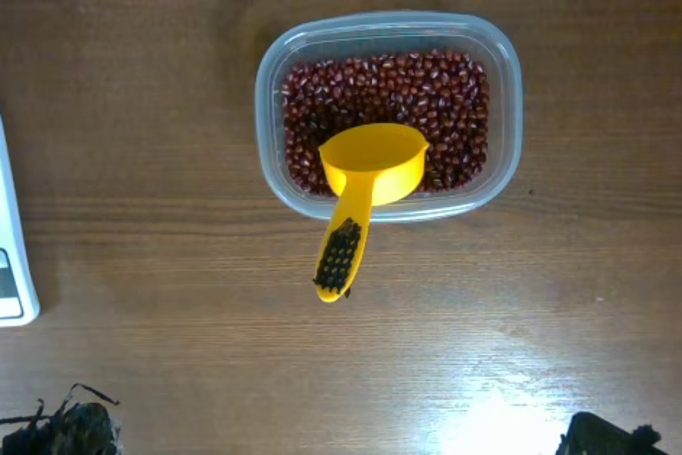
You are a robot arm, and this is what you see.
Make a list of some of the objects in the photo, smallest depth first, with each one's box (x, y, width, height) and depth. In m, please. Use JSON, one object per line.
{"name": "yellow measuring scoop", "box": [313, 123, 116, 180], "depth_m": 0.271}
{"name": "clear plastic container", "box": [255, 12, 268, 210], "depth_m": 0.278}

